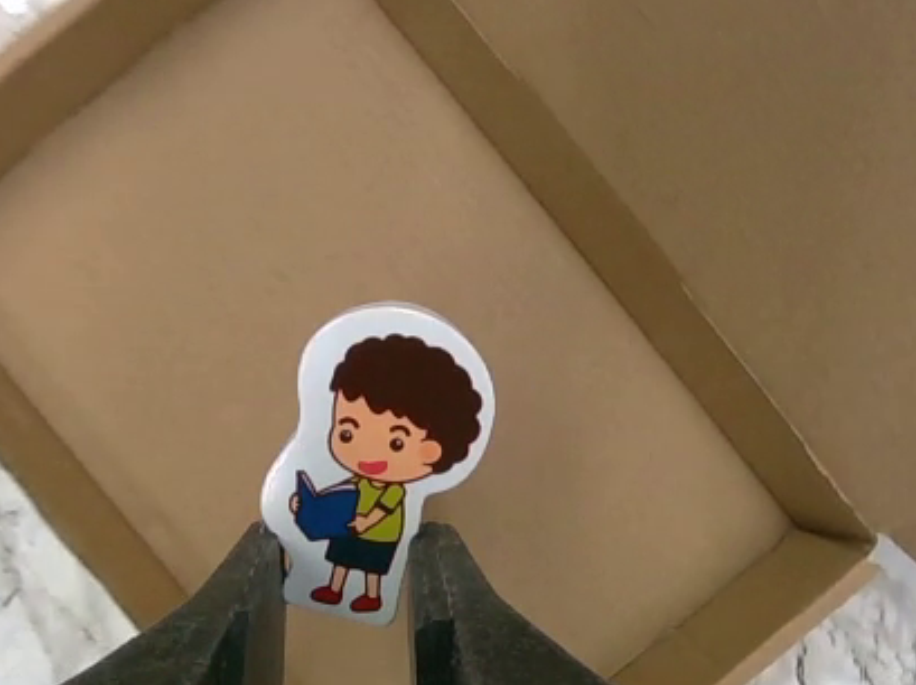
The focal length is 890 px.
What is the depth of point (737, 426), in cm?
20.8
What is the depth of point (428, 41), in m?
0.206
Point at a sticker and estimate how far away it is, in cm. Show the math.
Location: (395, 386)
Edge pixels: (331, 612), (421, 309)
Apparent size = √((421 - 331)² + (612 - 309)²) = 316 px
Real size ≈ 4.9 cm
Distance from the camera = focal length · real size / apparent size = 890 · 4.9 / 316 = 13.8 cm
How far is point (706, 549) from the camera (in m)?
0.219
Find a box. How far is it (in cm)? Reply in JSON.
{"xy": [619, 128], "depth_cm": 17.8}
